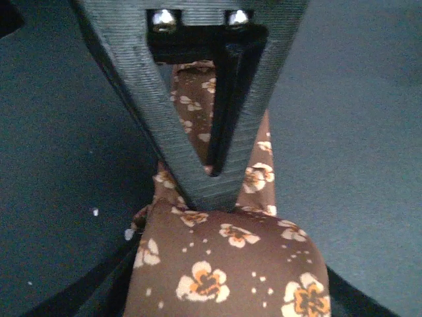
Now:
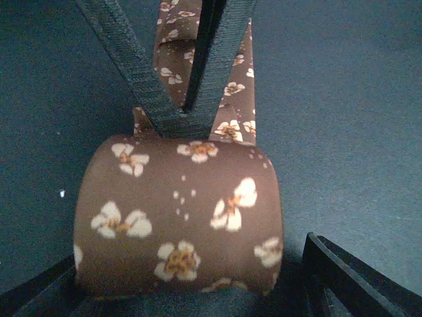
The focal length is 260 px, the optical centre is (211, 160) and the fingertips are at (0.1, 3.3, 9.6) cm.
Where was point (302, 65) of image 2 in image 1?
[311, 98]
